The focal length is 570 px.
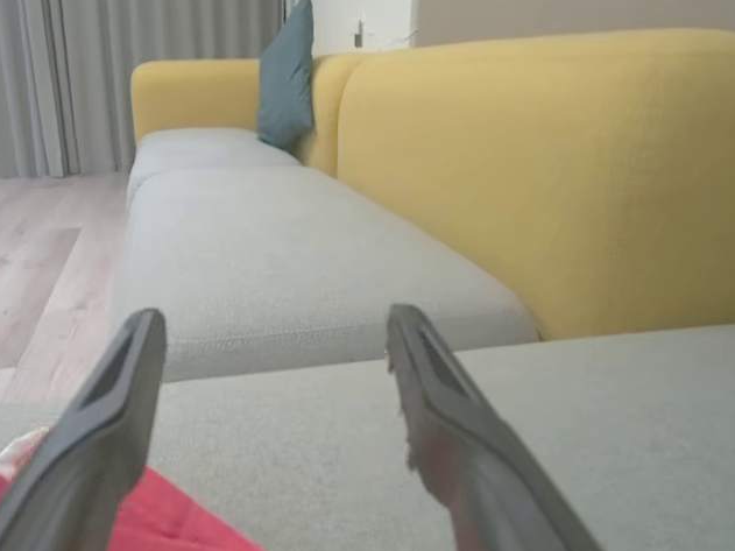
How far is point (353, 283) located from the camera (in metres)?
0.76

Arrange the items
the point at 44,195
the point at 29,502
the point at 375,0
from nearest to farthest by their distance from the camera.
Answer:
the point at 29,502, the point at 375,0, the point at 44,195

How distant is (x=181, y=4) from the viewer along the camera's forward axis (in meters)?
3.34

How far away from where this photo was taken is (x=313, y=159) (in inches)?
75.28

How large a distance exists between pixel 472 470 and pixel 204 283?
69.8 centimetres

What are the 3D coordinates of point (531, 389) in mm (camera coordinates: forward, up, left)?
(490, -93, -131)

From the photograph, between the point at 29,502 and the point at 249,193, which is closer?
the point at 29,502

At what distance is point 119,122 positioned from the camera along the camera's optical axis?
134.57 inches

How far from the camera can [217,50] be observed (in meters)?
3.50

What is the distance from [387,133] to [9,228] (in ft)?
5.78

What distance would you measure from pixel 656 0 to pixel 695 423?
0.86 meters

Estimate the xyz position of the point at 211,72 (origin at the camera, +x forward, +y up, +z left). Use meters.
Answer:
(2.730, 1.006, 0.768)

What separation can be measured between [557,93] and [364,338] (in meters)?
0.42

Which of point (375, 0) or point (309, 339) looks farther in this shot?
point (375, 0)

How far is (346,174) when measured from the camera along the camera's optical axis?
163.8 centimetres

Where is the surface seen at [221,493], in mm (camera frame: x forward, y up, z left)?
(346, -137, 91)

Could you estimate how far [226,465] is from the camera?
1.216 ft

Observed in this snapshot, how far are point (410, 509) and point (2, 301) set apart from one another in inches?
61.95

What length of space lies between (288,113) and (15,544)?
76.41 inches

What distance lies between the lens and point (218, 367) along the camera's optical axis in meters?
0.64

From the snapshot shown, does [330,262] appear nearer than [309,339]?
No

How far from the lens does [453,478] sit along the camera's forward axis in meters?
0.08

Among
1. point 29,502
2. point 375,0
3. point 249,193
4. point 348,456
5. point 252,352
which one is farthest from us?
point 375,0
